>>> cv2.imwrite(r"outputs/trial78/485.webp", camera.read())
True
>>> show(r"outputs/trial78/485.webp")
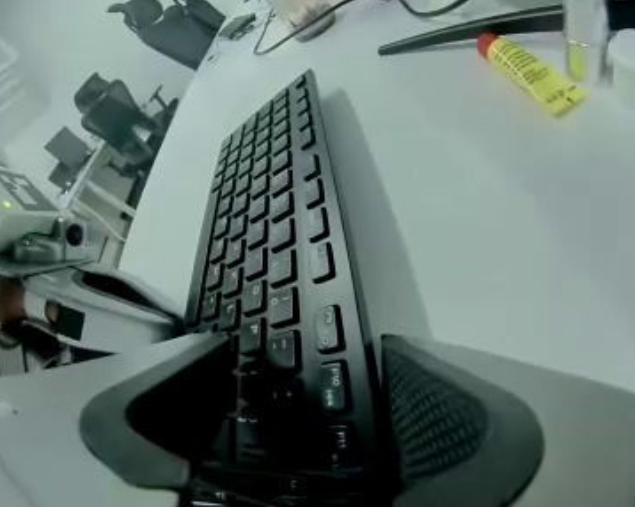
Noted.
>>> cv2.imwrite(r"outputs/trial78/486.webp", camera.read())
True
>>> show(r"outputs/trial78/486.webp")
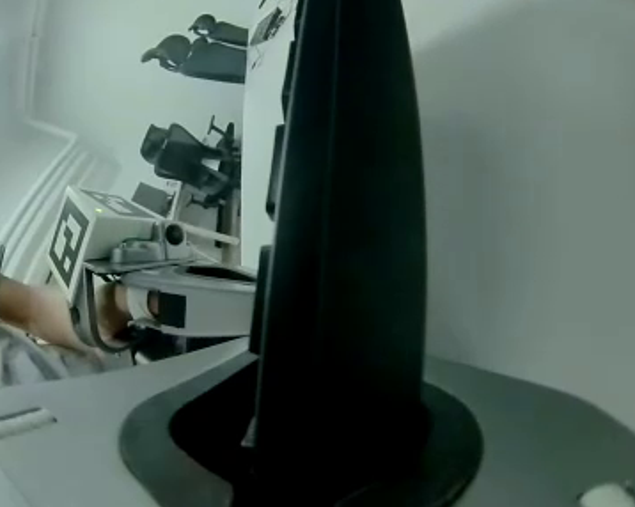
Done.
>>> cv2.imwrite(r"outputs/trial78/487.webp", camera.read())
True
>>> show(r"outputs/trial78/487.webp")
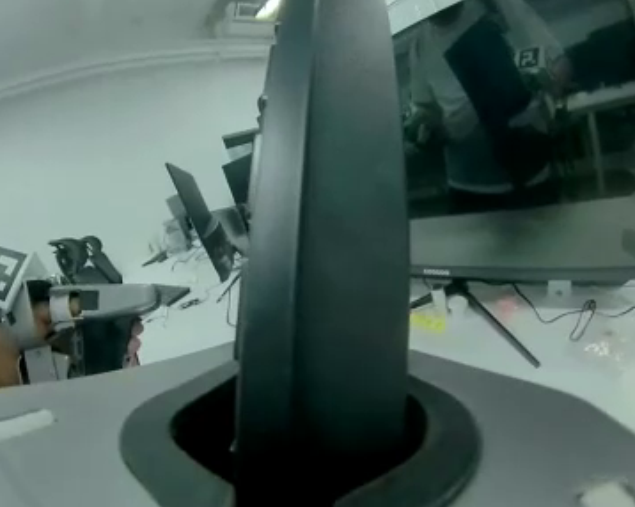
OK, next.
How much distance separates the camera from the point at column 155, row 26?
91.4 in

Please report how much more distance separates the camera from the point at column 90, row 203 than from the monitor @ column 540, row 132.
81.1 in

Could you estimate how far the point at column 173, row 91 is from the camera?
108.4 in

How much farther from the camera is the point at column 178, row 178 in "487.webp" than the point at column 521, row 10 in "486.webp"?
23.4 in

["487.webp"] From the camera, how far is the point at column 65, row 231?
83.9 in

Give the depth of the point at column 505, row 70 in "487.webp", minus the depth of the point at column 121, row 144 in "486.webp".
-99.1 in

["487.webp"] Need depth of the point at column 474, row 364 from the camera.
14.4 in

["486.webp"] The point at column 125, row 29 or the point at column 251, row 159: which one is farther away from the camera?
the point at column 125, row 29

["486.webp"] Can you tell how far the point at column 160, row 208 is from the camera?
103.6 in

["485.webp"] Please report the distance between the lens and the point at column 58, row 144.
73.8 in

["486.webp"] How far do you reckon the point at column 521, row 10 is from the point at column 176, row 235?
11.4 in

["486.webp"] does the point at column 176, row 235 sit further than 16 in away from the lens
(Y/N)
N

